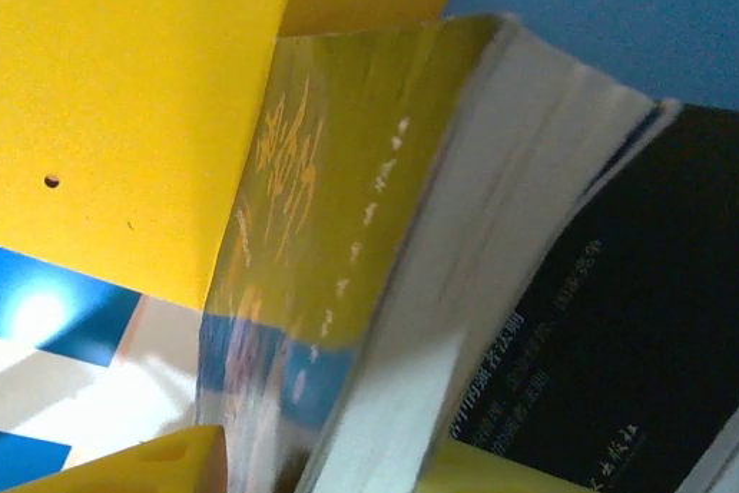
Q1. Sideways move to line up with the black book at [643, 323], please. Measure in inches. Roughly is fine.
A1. 2 inches right

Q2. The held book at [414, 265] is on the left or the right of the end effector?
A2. Right

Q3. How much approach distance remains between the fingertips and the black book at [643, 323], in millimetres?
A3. About 14 millimetres

